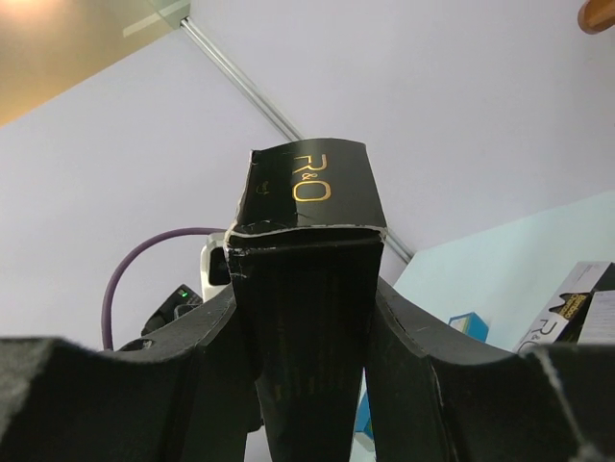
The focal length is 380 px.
| measured depth of the surface at [214, 280] | 32 centimetres |
| camera range to the surface at [516, 201] | 79 centimetres |
| depth difference (the surface at [465, 58] farther than the surface at [237, 404]) | 56 centimetres |
| the surface at [541, 219] depth value | 74 centimetres |
